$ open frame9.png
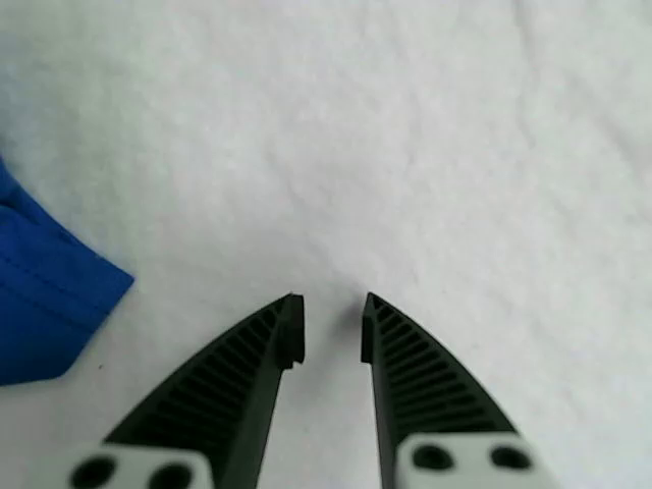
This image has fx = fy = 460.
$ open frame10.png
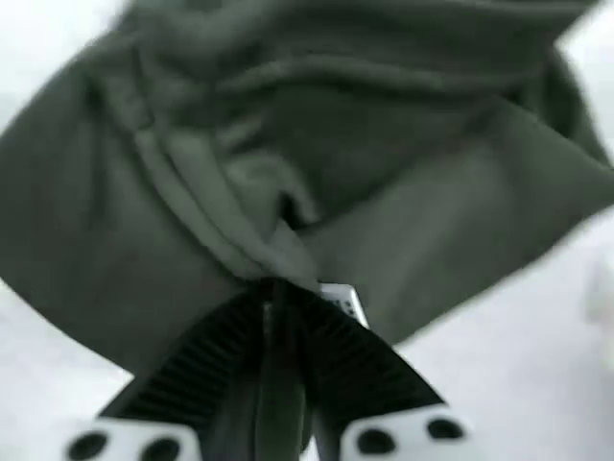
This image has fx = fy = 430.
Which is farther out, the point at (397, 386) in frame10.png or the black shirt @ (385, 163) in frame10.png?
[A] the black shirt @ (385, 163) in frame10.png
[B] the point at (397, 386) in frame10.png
A
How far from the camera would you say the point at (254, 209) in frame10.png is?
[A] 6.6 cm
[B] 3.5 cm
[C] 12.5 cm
C
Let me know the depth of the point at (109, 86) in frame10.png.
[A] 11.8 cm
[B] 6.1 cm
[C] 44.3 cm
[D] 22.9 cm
A
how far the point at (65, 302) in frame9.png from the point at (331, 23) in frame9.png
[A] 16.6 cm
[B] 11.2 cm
B
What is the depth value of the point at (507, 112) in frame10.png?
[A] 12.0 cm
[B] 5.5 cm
A
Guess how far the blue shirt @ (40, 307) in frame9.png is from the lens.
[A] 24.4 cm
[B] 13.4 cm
B
